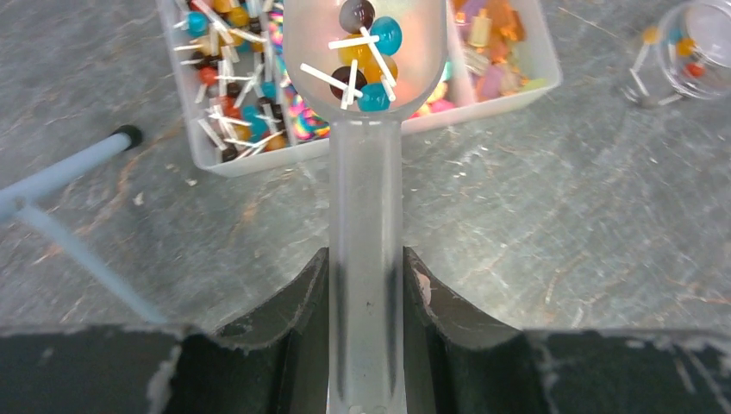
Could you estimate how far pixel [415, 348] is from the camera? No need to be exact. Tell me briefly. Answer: 0.08 meters.
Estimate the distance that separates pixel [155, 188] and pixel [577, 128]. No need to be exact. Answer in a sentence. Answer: They're about 0.39 meters apart.
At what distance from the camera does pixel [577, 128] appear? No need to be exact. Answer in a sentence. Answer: I'd estimate 0.35 meters.
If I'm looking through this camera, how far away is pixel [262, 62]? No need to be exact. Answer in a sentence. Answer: The camera is 0.31 meters from pixel [262, 62].
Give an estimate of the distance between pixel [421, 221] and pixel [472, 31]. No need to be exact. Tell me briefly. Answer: ~0.17 meters
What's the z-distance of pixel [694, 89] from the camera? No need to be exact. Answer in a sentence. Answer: It's about 0.36 meters away.
